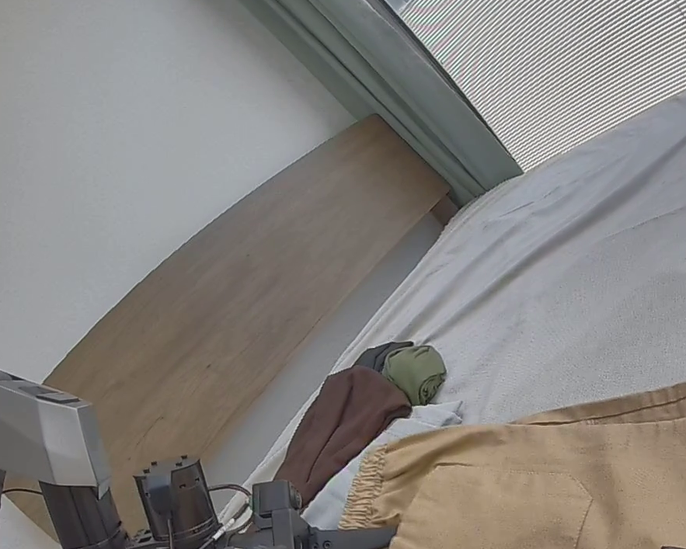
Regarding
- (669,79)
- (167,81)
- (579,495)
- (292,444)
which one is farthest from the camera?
(167,81)

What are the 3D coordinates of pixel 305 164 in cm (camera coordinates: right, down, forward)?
(-11.9, -33.2, 126.1)

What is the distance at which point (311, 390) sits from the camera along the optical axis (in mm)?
1027

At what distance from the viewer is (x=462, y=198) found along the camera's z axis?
142.0 centimetres

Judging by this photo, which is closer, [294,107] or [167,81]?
[167,81]

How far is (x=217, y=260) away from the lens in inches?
41.58

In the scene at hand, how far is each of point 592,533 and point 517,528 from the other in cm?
4.9

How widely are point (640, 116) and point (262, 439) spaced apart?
1.225 m

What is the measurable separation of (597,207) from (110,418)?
103.7 cm

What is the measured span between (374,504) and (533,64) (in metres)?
1.265

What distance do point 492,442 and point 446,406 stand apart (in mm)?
156

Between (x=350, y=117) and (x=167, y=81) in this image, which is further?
(x=350, y=117)

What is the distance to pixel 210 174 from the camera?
1.201m

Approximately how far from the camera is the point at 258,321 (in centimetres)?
103.3

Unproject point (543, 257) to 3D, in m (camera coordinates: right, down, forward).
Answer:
(0.299, -0.034, 0.564)

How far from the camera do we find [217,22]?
1.399 m

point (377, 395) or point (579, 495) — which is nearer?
point (579, 495)

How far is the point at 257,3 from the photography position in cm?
143.1

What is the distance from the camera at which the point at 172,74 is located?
126.0 cm

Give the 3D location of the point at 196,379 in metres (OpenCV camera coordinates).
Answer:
(-0.346, 0.227, 0.927)

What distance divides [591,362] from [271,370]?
81.4 centimetres

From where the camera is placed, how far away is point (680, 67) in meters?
0.785

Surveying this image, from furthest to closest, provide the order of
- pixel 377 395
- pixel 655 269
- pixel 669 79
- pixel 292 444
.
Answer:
pixel 669 79, pixel 292 444, pixel 377 395, pixel 655 269
